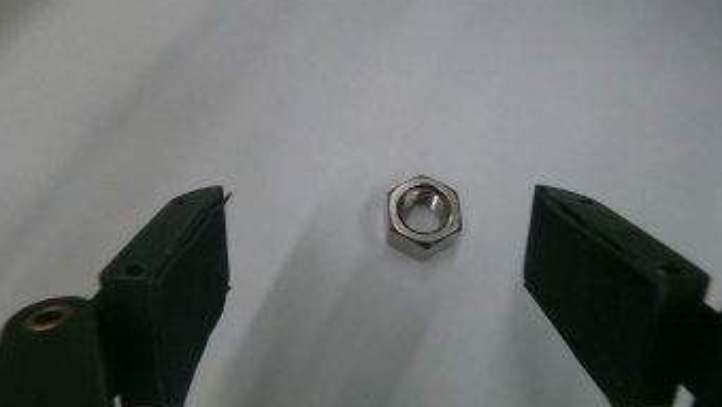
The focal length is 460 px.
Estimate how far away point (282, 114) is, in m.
0.159
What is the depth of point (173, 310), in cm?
7.0
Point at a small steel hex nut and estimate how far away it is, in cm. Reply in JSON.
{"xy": [422, 190], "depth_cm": 13.4}
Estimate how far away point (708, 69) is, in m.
0.160
